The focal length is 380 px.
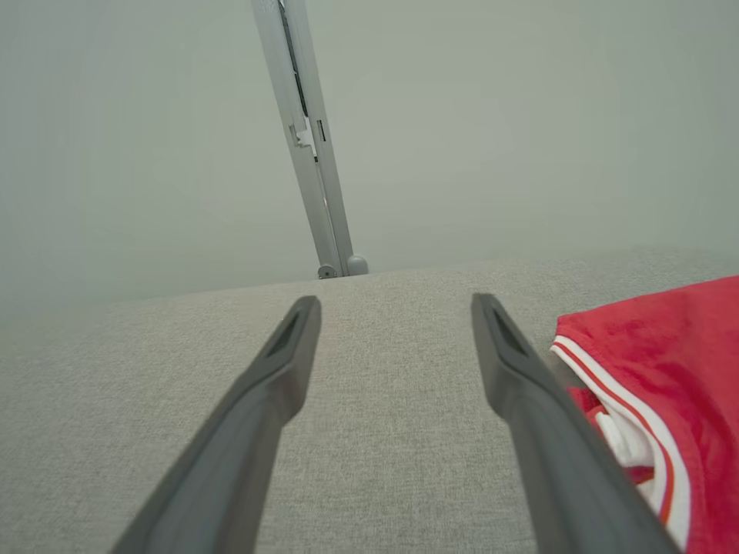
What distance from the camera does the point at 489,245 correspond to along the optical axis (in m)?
0.735

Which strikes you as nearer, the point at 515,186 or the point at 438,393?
the point at 438,393

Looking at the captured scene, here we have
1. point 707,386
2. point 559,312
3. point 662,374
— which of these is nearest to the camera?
point 707,386

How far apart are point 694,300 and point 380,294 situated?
0.254 metres

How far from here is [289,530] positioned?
0.195 meters

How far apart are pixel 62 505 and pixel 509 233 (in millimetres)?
703

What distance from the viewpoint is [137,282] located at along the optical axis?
0.814 metres

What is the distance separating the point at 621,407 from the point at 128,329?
1.438 ft

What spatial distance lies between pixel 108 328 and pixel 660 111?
84.2 cm

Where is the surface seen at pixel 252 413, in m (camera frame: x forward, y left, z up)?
(0.073, 0.022, -0.026)

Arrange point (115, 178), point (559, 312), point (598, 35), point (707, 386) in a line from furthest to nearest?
point (115, 178), point (598, 35), point (559, 312), point (707, 386)

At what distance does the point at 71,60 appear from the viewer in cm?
61.9

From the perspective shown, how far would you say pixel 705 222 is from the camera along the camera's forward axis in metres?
0.677

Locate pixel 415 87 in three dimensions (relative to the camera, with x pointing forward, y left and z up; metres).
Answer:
(0.613, -0.074, 0.307)

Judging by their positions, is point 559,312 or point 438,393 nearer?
point 438,393

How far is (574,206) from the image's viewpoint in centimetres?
68.4

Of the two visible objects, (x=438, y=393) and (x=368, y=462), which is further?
(x=438, y=393)

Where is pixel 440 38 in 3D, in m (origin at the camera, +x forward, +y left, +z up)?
(0.577, -0.109, 0.366)

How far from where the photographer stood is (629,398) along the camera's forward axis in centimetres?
19.1

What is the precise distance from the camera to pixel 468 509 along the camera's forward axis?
0.190 metres

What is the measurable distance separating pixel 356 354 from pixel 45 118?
0.749 m

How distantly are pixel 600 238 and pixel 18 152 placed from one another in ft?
3.598

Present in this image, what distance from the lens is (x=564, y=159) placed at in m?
0.645
